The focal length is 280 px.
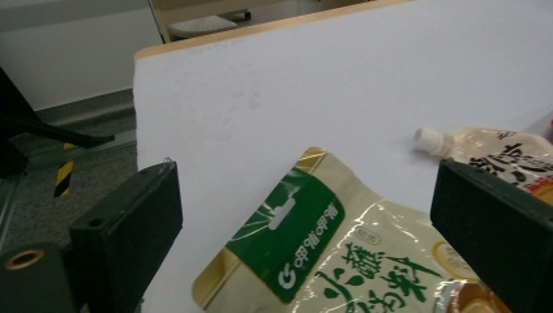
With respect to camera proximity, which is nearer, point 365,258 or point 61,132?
point 365,258

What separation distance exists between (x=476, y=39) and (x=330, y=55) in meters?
0.199

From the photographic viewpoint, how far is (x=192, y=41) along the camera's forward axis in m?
0.476

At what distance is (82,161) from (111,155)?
11.8cm

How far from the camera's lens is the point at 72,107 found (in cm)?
132.2

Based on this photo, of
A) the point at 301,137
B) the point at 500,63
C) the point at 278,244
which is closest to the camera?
the point at 278,244

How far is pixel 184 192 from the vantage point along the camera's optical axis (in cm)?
22.2

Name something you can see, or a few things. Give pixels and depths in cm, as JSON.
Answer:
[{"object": "spouted pouch", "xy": [481, 148], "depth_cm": 22.7}, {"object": "green-and-cream packet", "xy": [307, 240], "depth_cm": 17.3}]

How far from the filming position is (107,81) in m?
1.325

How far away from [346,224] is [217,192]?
0.099 meters

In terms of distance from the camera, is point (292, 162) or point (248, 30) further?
point (248, 30)

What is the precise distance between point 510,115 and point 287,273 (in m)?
0.259

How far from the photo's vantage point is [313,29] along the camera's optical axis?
0.434 metres

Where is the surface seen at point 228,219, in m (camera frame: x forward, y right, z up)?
(0.202, -0.034, -0.045)

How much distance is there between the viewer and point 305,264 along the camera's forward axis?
0.553ft

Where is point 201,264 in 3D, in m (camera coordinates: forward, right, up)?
(0.180, -0.048, -0.069)

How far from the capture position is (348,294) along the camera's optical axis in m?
0.160

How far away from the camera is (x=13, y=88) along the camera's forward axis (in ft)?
3.284
